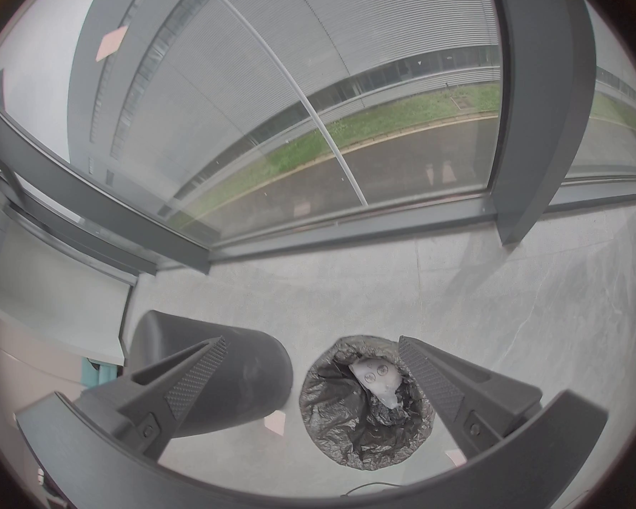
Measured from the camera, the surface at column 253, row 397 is 40 cm away.
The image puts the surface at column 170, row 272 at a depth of 150 cm.
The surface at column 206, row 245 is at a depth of 103 cm.
